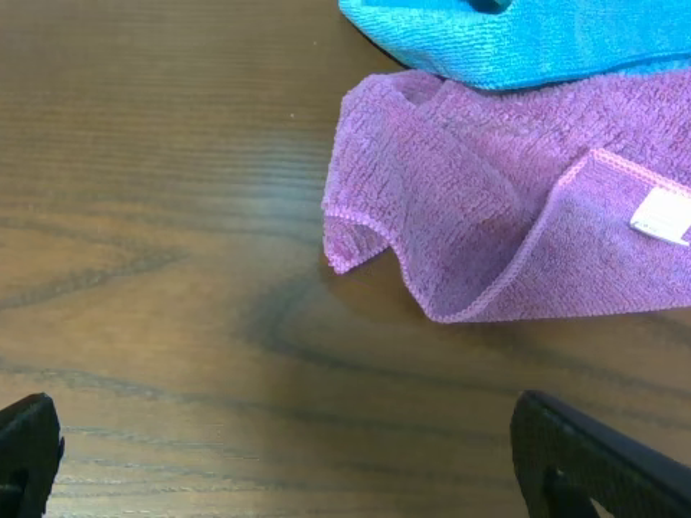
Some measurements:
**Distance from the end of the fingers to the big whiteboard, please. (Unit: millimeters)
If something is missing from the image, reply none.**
none

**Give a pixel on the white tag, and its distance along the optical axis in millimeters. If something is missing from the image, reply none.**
[667, 215], 211 mm

